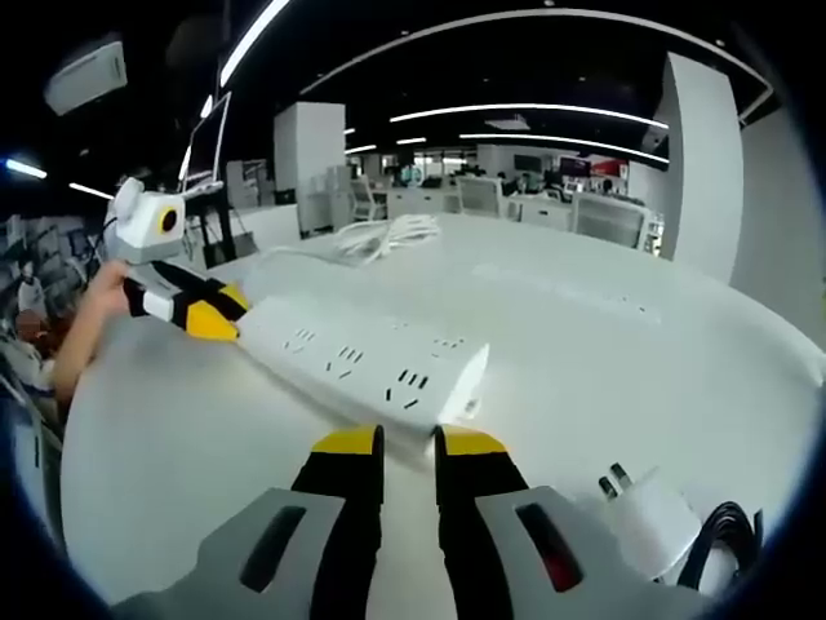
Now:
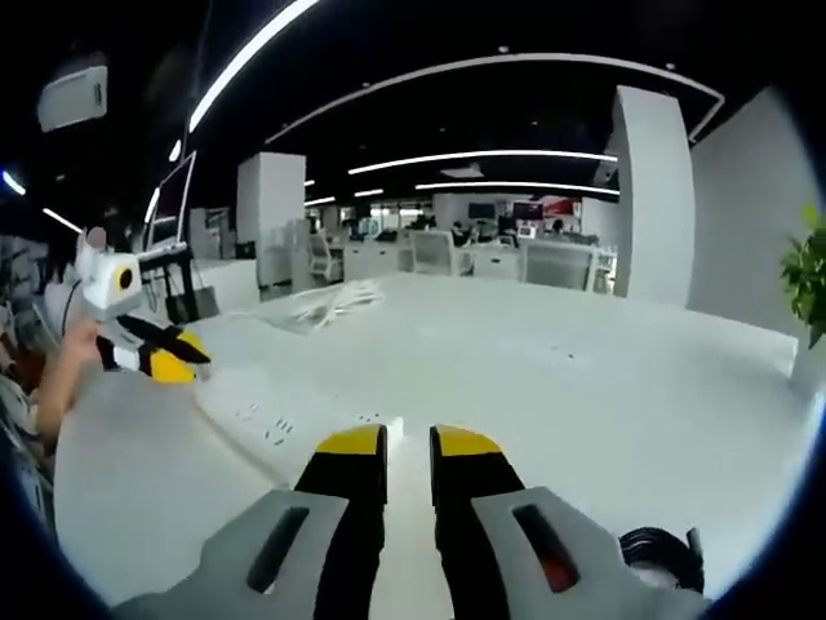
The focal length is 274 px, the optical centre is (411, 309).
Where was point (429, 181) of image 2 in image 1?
[473, 131]
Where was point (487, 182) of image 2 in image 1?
[533, 136]
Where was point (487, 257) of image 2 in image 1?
[535, 208]
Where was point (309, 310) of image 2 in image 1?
[360, 242]
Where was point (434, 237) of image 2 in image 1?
[482, 183]
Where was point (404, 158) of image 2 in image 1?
[447, 107]
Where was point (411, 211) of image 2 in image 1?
[454, 160]
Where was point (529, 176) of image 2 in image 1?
[577, 133]
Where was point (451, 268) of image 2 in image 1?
[499, 215]
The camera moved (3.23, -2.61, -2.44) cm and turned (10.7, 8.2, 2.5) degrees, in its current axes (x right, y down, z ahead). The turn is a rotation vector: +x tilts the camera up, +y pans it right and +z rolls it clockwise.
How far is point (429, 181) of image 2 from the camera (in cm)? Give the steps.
Match in image 1: (473, 131)
Lens distortion: too large to triangulate
Estimated depth ≈ 501.0 cm
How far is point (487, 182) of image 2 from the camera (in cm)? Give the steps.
Match in image 1: (533, 136)
Lens distortion: too large to triangulate
Estimated depth ≈ 471.9 cm
